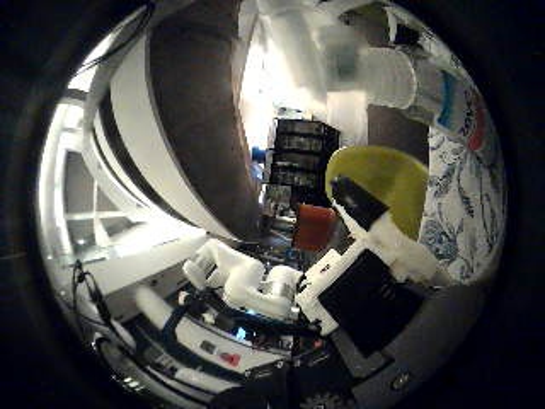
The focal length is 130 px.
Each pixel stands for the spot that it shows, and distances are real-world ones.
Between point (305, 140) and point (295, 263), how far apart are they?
4423 millimetres

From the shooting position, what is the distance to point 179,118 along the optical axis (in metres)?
1.131

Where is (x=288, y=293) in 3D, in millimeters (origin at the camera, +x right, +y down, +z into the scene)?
(46, 259, 315)

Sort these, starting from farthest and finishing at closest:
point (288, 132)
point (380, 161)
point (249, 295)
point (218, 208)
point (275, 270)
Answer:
1. point (288, 132)
2. point (218, 208)
3. point (380, 161)
4. point (275, 270)
5. point (249, 295)

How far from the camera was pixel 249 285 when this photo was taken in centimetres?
31.1

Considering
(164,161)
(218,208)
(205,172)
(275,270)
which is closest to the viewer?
(275,270)

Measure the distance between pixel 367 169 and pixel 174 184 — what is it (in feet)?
7.457

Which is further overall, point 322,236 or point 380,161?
point 322,236

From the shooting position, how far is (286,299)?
0.981 feet

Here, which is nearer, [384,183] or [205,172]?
[384,183]

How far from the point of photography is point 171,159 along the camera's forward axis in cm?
123.4

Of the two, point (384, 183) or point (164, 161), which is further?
point (164, 161)

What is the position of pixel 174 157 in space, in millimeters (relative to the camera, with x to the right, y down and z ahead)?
(-1169, -532, 1267)

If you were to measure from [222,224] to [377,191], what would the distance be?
8.885ft

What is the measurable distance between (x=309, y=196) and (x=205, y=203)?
2.599 m

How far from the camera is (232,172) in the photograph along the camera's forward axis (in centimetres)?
251.3

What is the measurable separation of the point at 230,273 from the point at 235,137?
2.436 m

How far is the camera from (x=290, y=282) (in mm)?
345

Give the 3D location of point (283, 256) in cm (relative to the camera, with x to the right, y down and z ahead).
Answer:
(44.9, 218.5, 495.9)

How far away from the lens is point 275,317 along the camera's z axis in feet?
0.878

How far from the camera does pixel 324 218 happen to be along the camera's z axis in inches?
93.77

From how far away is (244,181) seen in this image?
9.849ft

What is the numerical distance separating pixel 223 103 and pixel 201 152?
2.911 feet
